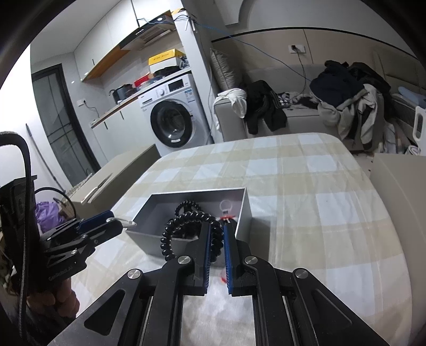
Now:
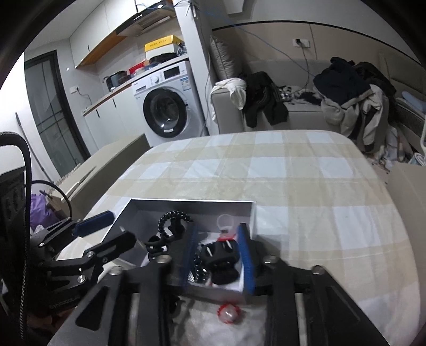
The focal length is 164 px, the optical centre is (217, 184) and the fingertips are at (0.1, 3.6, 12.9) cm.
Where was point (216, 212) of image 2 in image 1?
[219, 199]
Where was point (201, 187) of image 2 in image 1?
[208, 185]
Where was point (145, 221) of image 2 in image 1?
[162, 213]
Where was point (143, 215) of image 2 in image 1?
[161, 208]
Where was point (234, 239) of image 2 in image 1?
[233, 219]
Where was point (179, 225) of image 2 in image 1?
[190, 210]
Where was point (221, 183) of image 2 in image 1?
[224, 181]
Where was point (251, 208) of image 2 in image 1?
[244, 192]
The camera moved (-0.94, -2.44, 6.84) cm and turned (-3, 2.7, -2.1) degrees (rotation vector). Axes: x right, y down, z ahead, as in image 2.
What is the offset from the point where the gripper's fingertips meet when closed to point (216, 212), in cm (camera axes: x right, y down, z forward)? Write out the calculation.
Same point in image 1: (219, 199)
Lens distortion: small
With the camera's turn undone = (219, 199) rotated by (3, -2.7, 2.1) degrees = (211, 190)
Disparity in y = 190 - 212 = -22 px
Pixels from centre = 190 - 184 = 6 px
Depth = (focal length * move down - pixels from centre * move ahead) / disparity = (164 * (-2.44) - 6 * 6.84) / (-22) = (-400.16 - 41.04) / (-22) = -441.2 / (-22) = 20.1 cm
Right of the camera = (x - centre x) * depth / focal length = (216 - 217) * 20.1 / 164 = -0.1 cm
Down from the camera = (y - centre y) * depth / focal length = (212 - 184) * 20.1 / 164 = 3.4 cm
Offset = (right, down, depth) - fingertips = (-0.1, 3.4, 20.1) - (0.1, 3.6, 12.9) = (-0.2, -0.2, 7.2) cm
Is that point where the fingertips would close? no
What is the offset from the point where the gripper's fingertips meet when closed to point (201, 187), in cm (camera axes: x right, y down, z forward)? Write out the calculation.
Same point in image 1: (208, 185)
Lens distortion: small
With the camera's turn undone = (208, 185) rotated by (3, -2.7, 2.1) degrees = (200, 176)
Disparity in y = 176 - 187 = -11 px
Pixels from centre = 176 - 184 = -8 px
Depth = (focal length * move down - pixels from centre * move ahead) / disparity = (164 * (-2.44) - (-8) * 6.84) / (-11) = (-400.16 - (-54.72)) / (-11) = -345.44 / (-11) = 31.4 cm
Right of the camera = (x - centre x) * depth / focal length = (201 - 217) * 31.4 / 164 = -3.1 cm
Down from the camera = (y - centre y) * depth / focal length = (187 - 184) * 31.4 / 164 = 0.6 cm
Offset = (right, down, depth) - fingertips = (-3.1, 0.6, 31.4) - (0.1, 3.6, 12.9) = (-3.2, -3.0, 18.5) cm
Is that point where the fingertips would close? no
